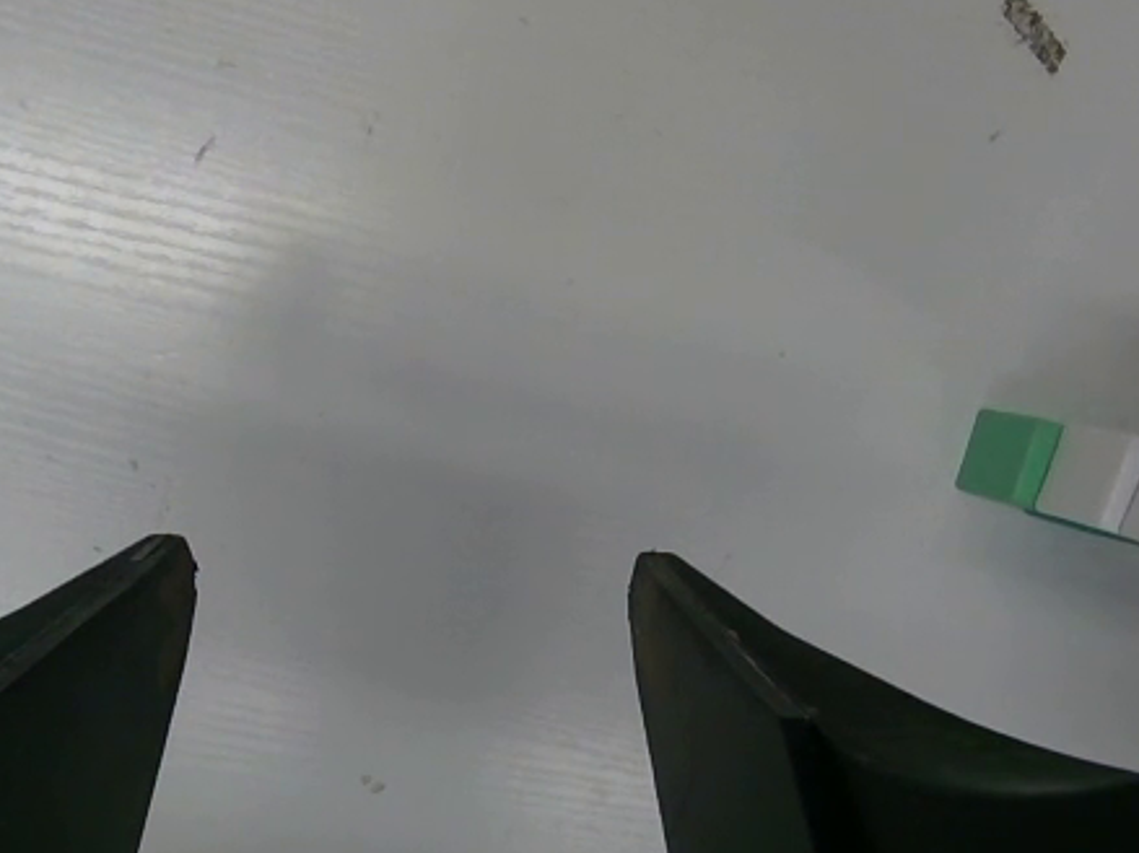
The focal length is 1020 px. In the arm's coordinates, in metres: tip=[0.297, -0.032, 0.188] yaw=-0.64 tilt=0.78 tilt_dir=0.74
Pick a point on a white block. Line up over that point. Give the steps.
White block: at (1101, 462)
Where the gripper would land: (329, 441)
Error right in the picture ~ 0.234 m
Error up in the picture ~ -0.006 m
Picture right, in the arm's axes = (cos(yaw), sin(yaw)) = (cos(-0.64), sin(-0.64)) = (0.802, -0.597)
Picture up, in the arm's axes = (-sin(yaw), cos(yaw)) = (0.597, 0.802)
Move = error right * picture right + error up * picture up = 0.234 * (0.802, -0.597) + (-0.006) * (0.597, 0.802) = (0.184, -0.145) m
Target = tip + move = (0.297, -0.032) + (0.184, -0.145) = (0.481, -0.177) m
Distance to move = sqrt(0.184**2 + (-0.145)**2) = 0.234 m
Already lined up (within 0.02 m)? 0.234 >= 0.02, so no
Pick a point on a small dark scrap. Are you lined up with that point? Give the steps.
Small dark scrap: at (1031, 27)
Where the gripper would land: (329, 441)
Error right in the picture ~ 0.234 m
Error up in the picture ~ 0.137 m
Picture right, in the arm's axes = (cos(yaw), sin(yaw)) = (cos(-0.64), sin(-0.64)) = (0.802, -0.597)
Picture up, in the arm's axes = (-sin(yaw), cos(yaw)) = (0.597, 0.802)
Move = error right * picture right + error up * picture up = 0.234 * (0.802, -0.597) + 0.137 * (0.597, 0.802) = (0.269, -0.030) m
Target = tip + move = (0.297, -0.032) + (0.269, -0.030) = (0.566, -0.062) m
Distance to move = sqrt(0.269**2 + (-0.030)**2) = 0.271 m
Lined up (within 0.02 m)? 0.271 >= 0.02, so no
